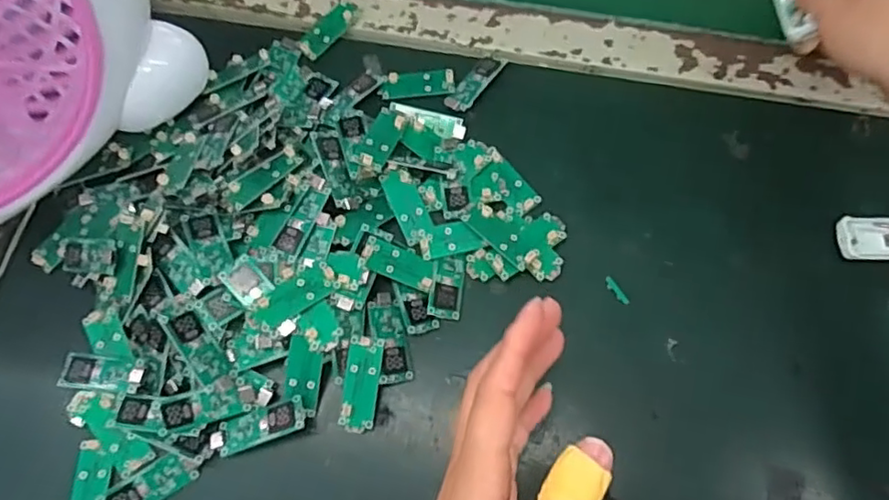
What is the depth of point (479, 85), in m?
0.41
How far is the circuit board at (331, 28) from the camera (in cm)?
42.8
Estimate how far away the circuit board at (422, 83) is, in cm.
41.2
